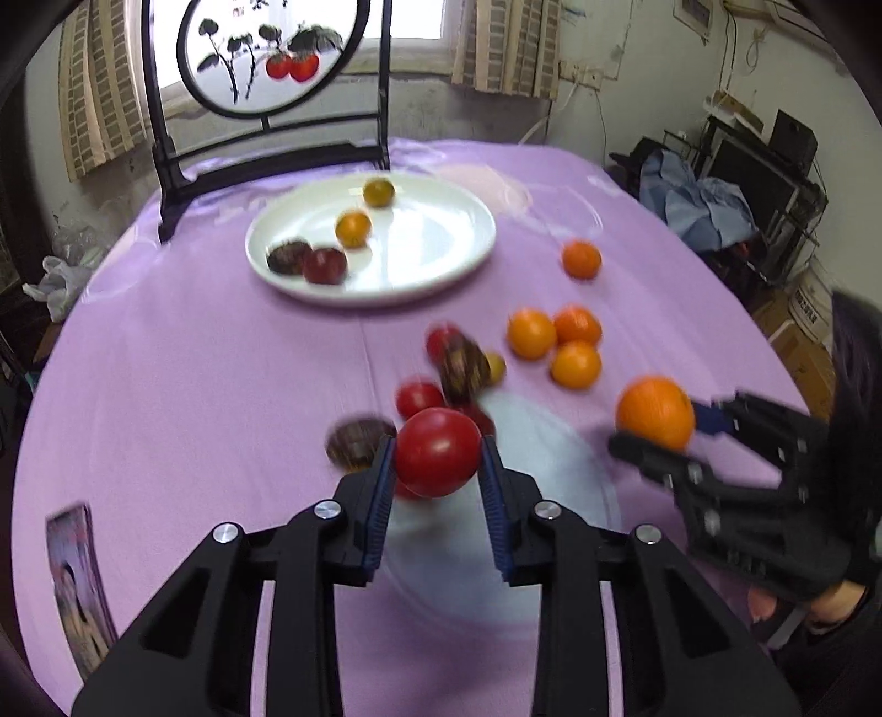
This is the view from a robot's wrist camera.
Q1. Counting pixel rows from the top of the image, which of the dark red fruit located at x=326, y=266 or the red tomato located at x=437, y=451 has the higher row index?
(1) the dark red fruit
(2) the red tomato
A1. 2

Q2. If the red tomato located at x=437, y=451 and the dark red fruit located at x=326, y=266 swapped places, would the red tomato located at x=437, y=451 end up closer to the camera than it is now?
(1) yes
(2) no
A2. 2

